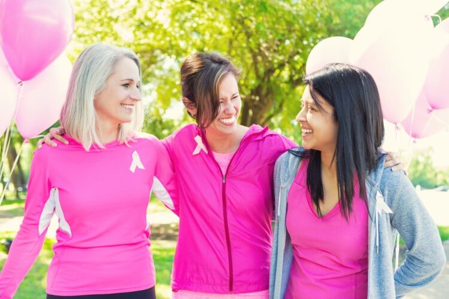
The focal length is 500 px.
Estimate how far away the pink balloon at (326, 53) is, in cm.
300.6
